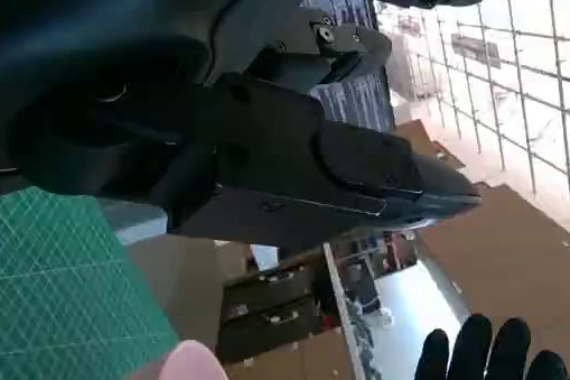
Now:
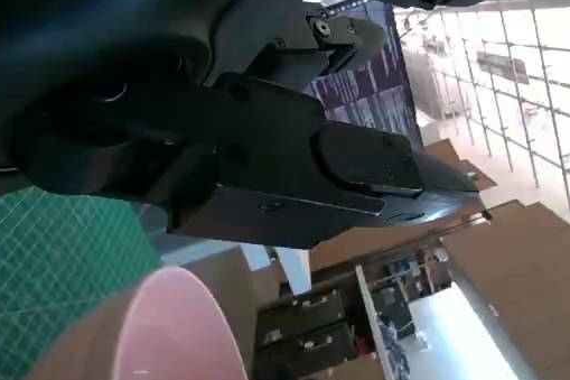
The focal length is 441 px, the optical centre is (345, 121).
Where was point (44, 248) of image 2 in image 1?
out of view
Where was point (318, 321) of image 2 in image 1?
[285, 296]
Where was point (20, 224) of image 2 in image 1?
out of view
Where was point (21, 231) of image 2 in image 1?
out of view
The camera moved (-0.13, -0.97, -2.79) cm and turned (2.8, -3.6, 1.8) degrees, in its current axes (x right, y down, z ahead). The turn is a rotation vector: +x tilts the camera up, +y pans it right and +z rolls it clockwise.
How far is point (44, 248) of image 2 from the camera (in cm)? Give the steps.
Match in image 1: out of view, so can't triangulate
Depth ≈ 30.2 cm
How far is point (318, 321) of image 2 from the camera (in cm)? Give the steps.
Match in image 1: (285, 296)
Lens distortion: small
Corrected for the turn = (285, 296) rotated by (-2.8, 3.6, -1.8) degrees = (318, 322)
Shift in y = 322 − 321 = 1 px, too small to triangulate
Depth ≈ 315.0 cm
